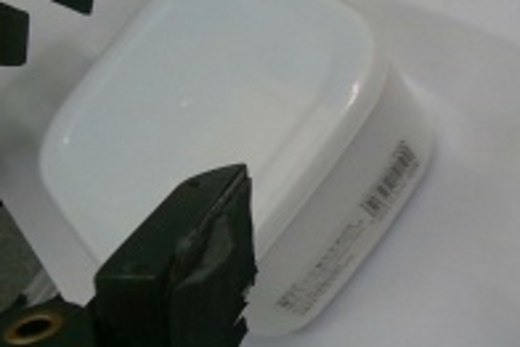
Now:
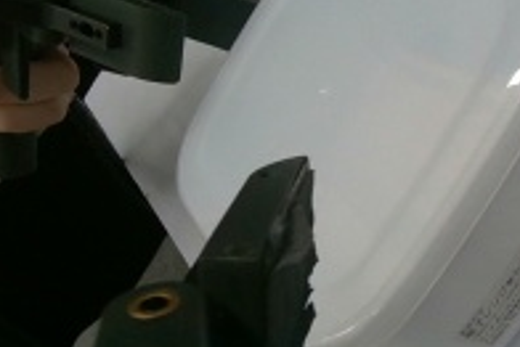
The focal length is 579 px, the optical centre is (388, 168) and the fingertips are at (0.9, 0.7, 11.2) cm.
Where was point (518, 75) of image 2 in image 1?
[340, 104]
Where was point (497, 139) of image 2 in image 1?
[314, 154]
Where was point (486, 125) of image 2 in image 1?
[312, 140]
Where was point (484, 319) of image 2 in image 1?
[296, 293]
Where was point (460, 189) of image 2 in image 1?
[283, 189]
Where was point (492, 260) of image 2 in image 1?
[304, 249]
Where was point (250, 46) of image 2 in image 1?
[122, 53]
